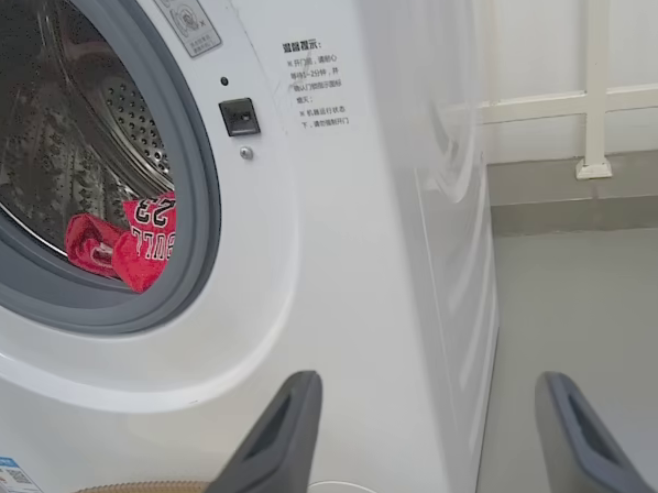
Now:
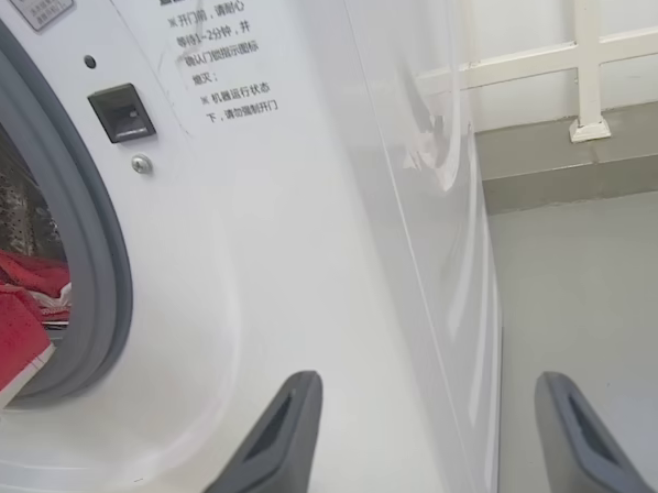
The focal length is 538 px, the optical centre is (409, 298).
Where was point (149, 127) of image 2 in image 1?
[256, 128]
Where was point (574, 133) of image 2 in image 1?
[580, 171]
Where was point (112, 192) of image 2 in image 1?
[220, 169]
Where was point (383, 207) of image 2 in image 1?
[409, 197]
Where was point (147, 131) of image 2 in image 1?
[255, 130]
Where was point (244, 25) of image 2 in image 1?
[335, 70]
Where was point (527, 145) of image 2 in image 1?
[537, 178]
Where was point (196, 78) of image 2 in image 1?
[298, 99]
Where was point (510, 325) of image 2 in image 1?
[505, 331]
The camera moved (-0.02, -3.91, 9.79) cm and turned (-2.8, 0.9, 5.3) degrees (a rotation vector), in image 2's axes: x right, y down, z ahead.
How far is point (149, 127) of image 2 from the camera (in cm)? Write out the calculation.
In image 1: (256, 128)
Lens distortion: small
Corrected for the turn = (256, 128) rotated by (2.8, -0.9, -5.3) degrees = (228, 113)
Parallax in x = 228 - 149 = 79 px
Pixels from centre = 228 - 409 = -181 px
Depth = (focal length · move right - pixels from centre · move ahead) / parallax = (538 · (-0.02) - (-181) · 9.79) / 79 = (-10.76 - (-1771.99)) / 79 = 1761.23 / 79 = 22.3 cm
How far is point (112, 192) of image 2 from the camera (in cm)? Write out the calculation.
In image 1: (220, 169)
Lens distortion: small
Corrected for the turn = (220, 169) rotated by (2.8, -0.9, -5.3) degrees = (195, 159)
Parallax in x = 195 - 112 = 83 px
Pixels from centre = 195 - 409 = -214 px
Depth = (focal length · move right - pixels from centre · move ahead) / parallax = (538 · (-0.02) - (-214) · 9.79) / 83 = (-10.76 - (-2095.06)) / 83 = 2084.3 / 83 = 25.1 cm
